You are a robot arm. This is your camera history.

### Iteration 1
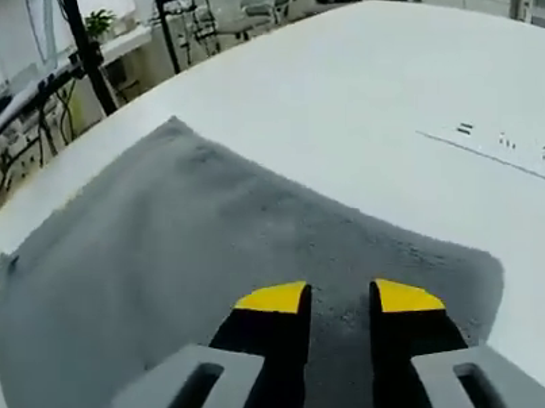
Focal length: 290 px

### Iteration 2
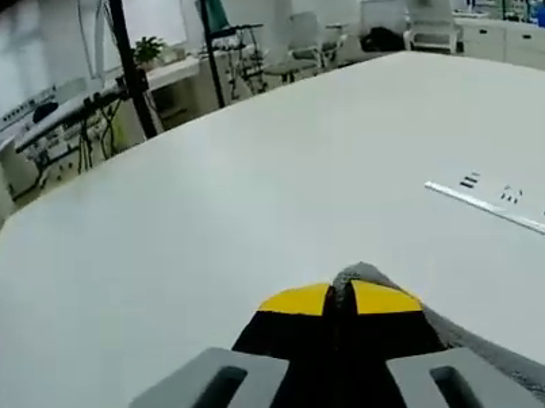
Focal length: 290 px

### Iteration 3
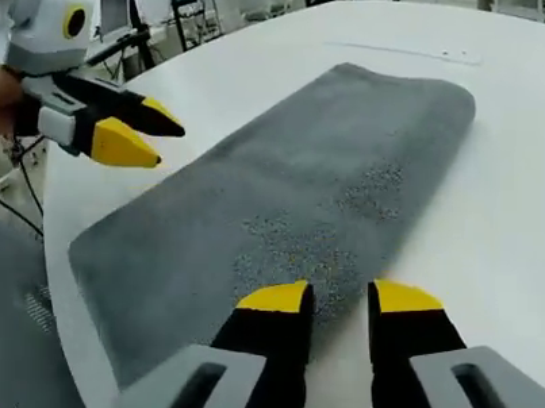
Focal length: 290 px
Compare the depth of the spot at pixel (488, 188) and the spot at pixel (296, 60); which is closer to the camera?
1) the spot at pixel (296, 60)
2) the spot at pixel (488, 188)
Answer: 2
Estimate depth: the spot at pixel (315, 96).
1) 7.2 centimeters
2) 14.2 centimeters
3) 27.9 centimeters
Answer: 3
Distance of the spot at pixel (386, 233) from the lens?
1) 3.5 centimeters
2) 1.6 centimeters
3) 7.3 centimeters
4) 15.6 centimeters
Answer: 4
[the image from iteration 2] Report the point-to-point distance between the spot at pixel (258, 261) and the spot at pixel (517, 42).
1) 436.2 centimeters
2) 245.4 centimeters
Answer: 2
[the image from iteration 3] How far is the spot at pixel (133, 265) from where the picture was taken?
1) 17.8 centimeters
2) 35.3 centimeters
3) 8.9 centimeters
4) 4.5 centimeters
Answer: 1
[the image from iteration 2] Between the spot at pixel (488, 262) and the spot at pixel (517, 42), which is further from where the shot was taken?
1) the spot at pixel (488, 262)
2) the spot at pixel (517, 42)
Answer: 2
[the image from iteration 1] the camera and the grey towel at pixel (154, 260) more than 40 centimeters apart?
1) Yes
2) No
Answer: 2
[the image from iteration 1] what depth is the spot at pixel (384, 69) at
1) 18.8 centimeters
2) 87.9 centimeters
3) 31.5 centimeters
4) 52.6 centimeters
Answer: 3
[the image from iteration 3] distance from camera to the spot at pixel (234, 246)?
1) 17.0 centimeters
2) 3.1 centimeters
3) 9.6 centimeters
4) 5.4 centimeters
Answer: 1
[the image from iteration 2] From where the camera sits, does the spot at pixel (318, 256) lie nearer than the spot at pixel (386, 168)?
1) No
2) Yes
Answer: 2
